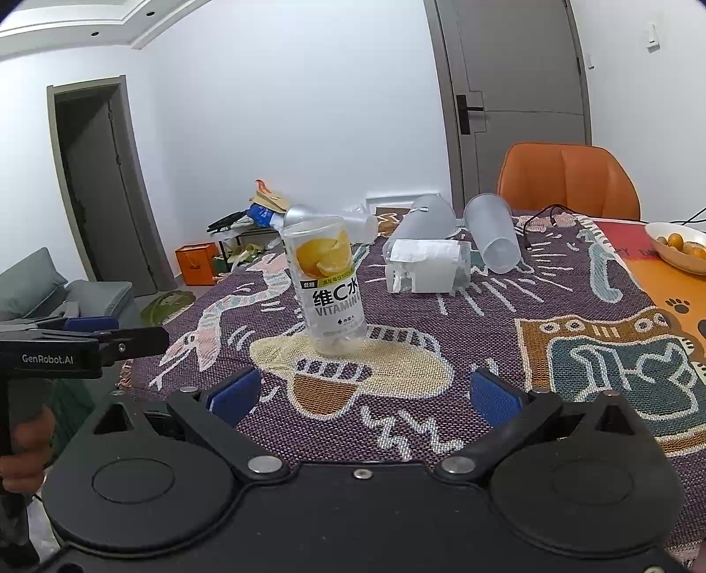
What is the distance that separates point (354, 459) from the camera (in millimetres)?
212

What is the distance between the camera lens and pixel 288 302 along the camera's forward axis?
1.476 feet

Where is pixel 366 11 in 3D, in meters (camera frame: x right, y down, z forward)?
(0.026, -1.650, 1.426)

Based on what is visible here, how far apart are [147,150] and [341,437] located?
9.854 ft

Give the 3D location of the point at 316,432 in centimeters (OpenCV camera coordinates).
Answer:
(-3.6, 11.3, 24.2)

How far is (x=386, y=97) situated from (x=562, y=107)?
3.373 ft

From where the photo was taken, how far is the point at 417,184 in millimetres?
1880

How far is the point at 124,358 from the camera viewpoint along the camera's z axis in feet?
0.502

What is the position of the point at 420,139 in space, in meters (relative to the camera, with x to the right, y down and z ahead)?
(0.339, -0.875, 1.746)

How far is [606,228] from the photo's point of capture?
544 millimetres

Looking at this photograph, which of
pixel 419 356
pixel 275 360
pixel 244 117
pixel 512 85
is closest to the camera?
pixel 419 356

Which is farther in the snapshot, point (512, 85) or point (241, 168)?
point (241, 168)

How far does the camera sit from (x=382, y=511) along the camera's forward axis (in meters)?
0.045

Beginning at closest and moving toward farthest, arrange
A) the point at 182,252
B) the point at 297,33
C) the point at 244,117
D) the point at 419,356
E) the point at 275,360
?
the point at 419,356 → the point at 275,360 → the point at 297,33 → the point at 244,117 → the point at 182,252

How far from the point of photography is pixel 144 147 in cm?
219.9

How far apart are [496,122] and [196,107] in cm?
208.7

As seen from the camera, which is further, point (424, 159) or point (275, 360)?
point (424, 159)

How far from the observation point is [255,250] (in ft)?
6.863

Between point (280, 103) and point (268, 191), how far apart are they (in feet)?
2.022

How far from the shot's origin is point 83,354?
0.408 ft

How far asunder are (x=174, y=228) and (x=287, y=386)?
2.841m

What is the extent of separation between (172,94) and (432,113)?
200.8cm

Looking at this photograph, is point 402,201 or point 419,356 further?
point 402,201
